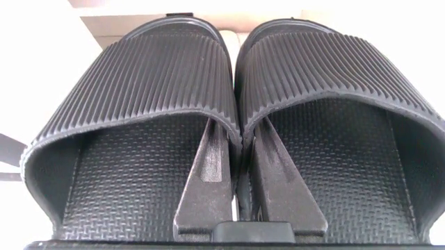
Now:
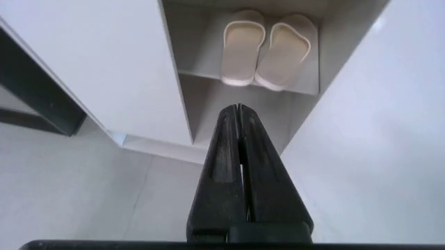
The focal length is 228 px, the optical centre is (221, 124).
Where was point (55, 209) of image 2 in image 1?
out of view
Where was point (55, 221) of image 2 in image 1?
out of view
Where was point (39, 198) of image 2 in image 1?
out of view
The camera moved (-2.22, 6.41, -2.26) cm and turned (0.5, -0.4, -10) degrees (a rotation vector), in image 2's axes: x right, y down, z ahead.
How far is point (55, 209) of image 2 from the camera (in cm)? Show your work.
In image 1: out of view, so can't triangulate
Depth: about 71.9 cm
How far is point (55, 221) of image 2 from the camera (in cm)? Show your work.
In image 1: out of view, so can't triangulate
Depth: about 70.2 cm
